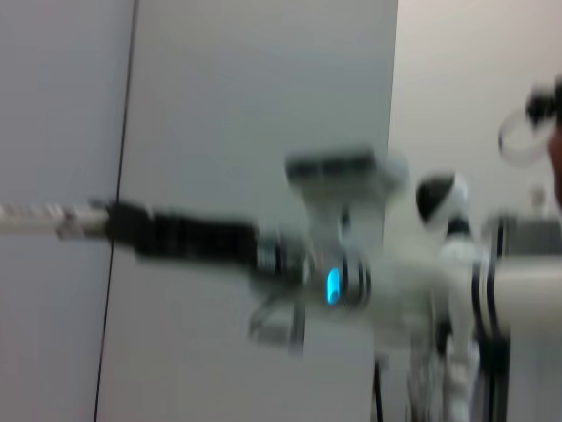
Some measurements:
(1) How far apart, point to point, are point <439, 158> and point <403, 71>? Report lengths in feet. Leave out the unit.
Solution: 1.4
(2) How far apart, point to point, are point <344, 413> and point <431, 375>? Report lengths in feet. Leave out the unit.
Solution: 5.3
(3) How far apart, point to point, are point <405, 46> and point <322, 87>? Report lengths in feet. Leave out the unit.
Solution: 6.3
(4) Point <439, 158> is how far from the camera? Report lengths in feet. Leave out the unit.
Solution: 8.4
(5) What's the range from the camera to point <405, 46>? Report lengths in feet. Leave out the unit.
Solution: 8.6
